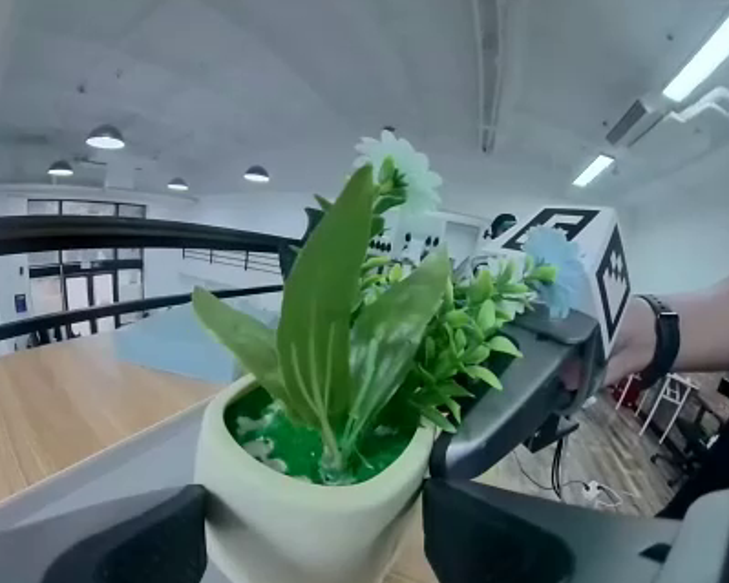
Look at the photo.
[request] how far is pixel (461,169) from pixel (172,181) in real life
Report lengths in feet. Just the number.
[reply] 22.5
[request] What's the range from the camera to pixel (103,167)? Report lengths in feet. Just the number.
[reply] 14.7
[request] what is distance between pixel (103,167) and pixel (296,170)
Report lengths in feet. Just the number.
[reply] 14.7
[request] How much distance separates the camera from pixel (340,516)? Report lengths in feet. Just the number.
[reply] 0.2
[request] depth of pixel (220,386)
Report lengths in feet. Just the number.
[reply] 1.3
